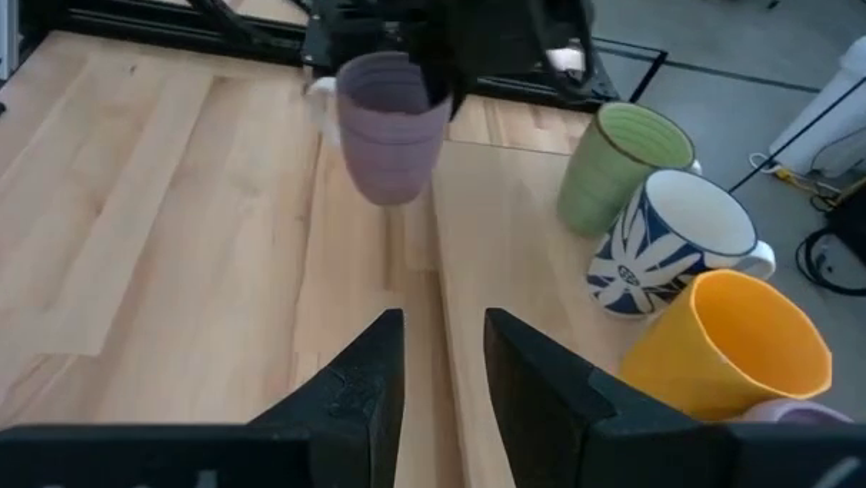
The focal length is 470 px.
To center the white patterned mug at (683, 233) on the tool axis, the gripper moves 17.9cm right and 4.7cm down.
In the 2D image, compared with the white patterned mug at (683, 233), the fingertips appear lower.
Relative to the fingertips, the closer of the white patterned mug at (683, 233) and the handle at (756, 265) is the white patterned mug.
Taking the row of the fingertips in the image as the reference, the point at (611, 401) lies below it.
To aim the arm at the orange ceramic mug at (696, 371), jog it 17.1cm right and 11.8cm down.
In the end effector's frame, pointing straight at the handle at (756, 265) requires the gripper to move down.
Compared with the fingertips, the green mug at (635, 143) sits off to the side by 18.3cm right.
